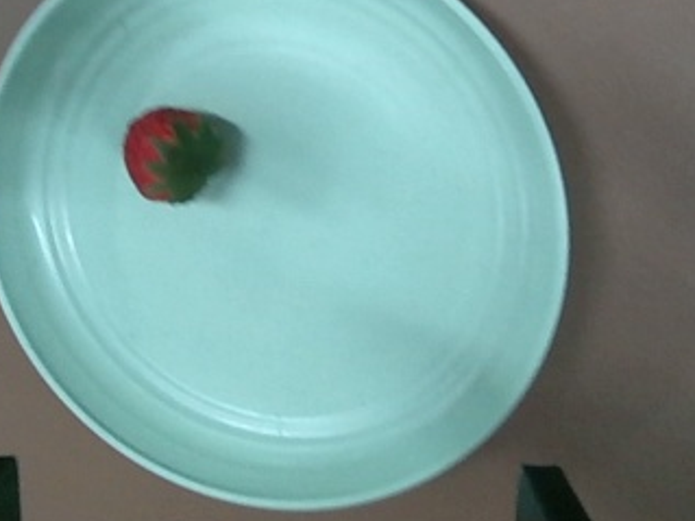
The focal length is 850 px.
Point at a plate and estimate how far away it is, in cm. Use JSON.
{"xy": [303, 336], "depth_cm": 30.2}
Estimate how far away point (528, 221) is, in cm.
25.8
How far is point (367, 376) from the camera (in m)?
0.299
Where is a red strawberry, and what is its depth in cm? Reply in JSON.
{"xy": [173, 149], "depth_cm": 26.6}
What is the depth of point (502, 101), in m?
0.252
